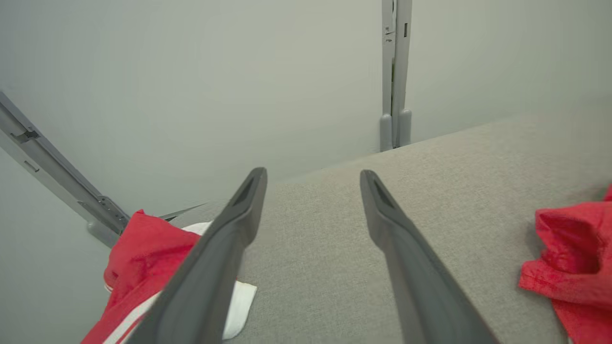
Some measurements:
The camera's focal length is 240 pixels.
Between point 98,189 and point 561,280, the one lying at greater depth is point 98,189.
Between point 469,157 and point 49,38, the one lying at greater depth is point 49,38.
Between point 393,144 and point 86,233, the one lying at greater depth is point 393,144.
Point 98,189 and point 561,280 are 42.7 inches apart.
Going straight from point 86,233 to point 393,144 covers 39.2 inches.
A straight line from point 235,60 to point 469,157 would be 22.4 inches long.
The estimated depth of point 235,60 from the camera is 23.7 inches.
